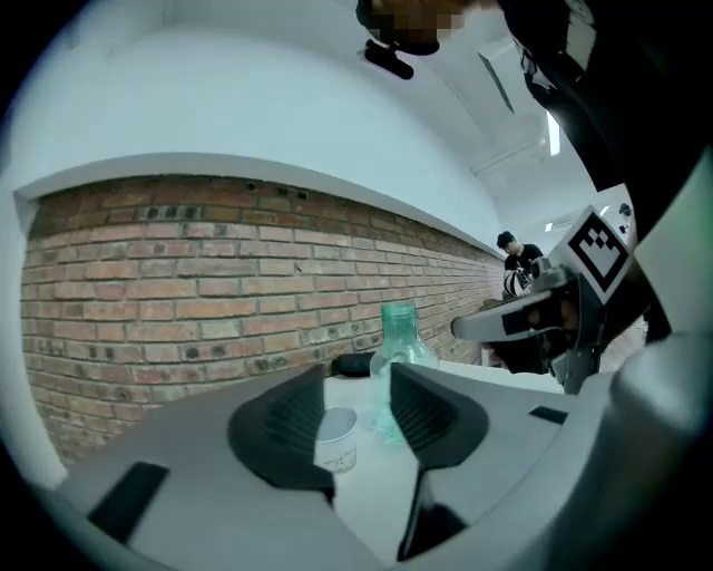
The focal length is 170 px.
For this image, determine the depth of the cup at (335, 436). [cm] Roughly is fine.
roughly 24 centimeters
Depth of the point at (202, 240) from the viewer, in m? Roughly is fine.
roughly 0.39 meters
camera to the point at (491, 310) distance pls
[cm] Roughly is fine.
roughly 13 centimeters
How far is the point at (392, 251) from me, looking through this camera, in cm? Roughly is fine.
roughly 82 centimeters
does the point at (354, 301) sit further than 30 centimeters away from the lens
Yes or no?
yes
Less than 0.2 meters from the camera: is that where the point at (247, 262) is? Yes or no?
no
